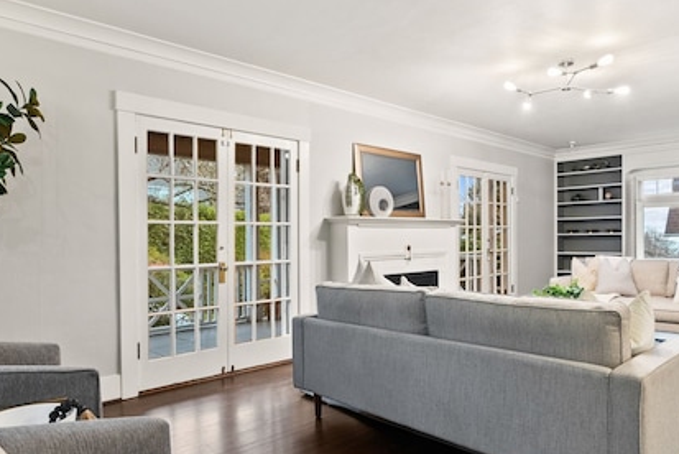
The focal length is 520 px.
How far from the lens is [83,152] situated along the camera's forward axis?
3643 millimetres

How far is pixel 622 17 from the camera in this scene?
126 inches

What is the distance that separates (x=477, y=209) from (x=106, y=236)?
4.60 meters

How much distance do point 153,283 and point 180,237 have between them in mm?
393

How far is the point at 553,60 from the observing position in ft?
13.1

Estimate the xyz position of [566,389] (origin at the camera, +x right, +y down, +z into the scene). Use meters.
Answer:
(0.88, 0.63, 1.93)

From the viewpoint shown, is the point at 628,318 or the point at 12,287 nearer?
the point at 628,318

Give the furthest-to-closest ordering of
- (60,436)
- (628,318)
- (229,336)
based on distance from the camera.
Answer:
(229,336) → (628,318) → (60,436)

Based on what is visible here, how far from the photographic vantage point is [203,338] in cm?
422

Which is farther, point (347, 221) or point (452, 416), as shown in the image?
point (347, 221)

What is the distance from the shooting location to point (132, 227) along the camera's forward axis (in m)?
3.83

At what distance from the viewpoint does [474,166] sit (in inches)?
263

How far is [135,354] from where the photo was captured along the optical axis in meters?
3.83

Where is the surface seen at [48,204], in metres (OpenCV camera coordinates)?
(-1.83, -0.13, 3.49)

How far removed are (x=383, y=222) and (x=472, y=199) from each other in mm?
1967

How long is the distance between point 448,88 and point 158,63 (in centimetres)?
249

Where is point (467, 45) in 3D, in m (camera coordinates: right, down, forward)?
(0.95, -1.32, 3.78)

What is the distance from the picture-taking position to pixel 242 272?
176 inches

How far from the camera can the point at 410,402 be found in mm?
2585

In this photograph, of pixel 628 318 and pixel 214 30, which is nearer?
pixel 628 318

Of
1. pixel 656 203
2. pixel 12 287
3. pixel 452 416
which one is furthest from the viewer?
pixel 656 203

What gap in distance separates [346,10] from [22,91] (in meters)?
2.02

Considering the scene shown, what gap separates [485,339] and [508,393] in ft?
0.89
